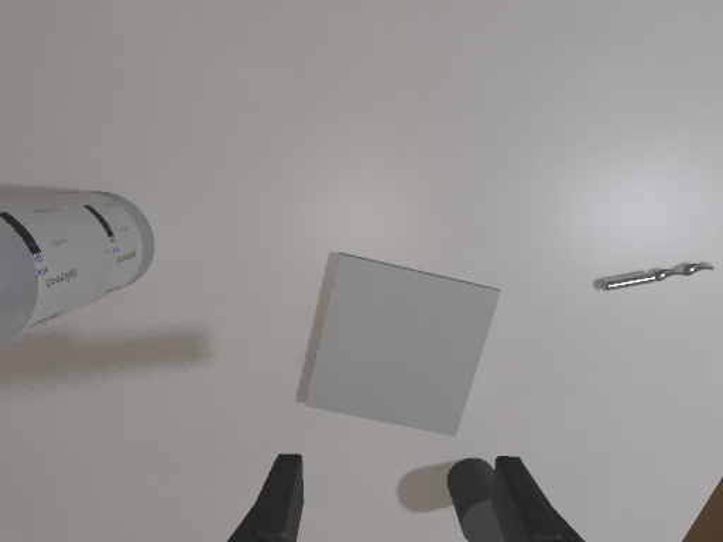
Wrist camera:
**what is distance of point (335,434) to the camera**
27.9 centimeters

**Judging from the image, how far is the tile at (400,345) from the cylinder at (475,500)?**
10.0 centimeters

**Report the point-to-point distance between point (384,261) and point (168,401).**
16.4 centimeters

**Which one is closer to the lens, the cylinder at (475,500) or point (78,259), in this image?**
point (78,259)

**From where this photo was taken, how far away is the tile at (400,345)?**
26.1 centimeters

